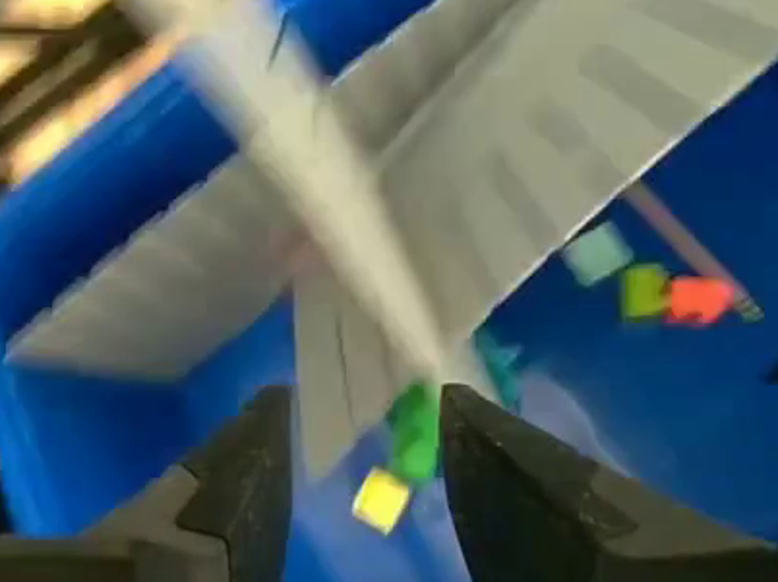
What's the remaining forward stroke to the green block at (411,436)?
27.2 cm
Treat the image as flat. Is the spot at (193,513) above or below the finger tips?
Below
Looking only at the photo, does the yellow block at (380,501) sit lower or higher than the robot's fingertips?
Lower
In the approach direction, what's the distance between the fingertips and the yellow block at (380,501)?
28.5 cm
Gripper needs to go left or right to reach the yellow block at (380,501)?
Right
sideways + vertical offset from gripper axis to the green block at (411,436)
Right: 5.7 cm and down: 18.1 cm
